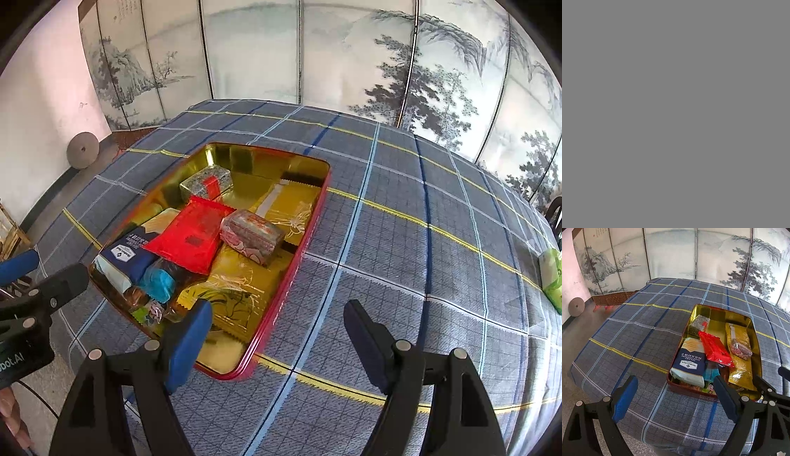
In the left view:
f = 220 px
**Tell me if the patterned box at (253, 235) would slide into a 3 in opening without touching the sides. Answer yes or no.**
yes

